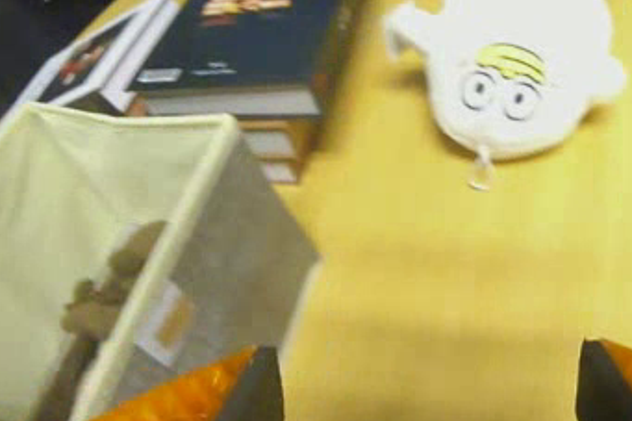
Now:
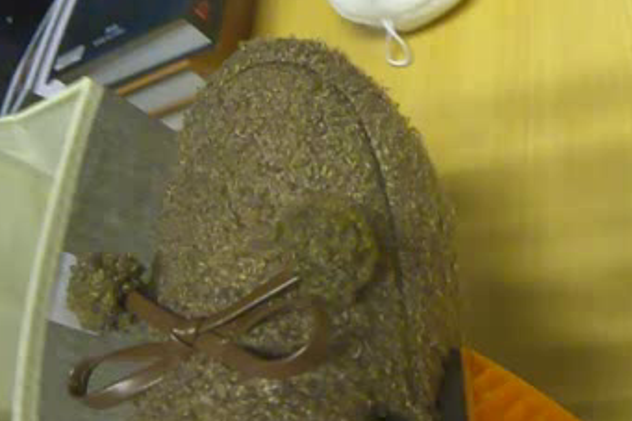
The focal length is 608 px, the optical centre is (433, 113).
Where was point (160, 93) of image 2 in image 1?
[252, 142]
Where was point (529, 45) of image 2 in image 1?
[595, 198]
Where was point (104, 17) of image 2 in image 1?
[208, 50]
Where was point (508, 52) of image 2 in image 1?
[576, 200]
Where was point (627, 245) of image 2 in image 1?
out of view
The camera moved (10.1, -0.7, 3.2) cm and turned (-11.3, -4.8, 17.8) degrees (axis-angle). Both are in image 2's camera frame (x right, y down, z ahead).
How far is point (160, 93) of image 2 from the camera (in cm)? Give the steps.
Same point in image 1: (252, 142)
Lens distortion: too large to triangulate
Depth ≈ 45.8 cm
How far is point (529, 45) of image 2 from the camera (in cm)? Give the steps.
Same point in image 1: (595, 198)
Lens distortion: too large to triangulate
Depth ≈ 41.6 cm
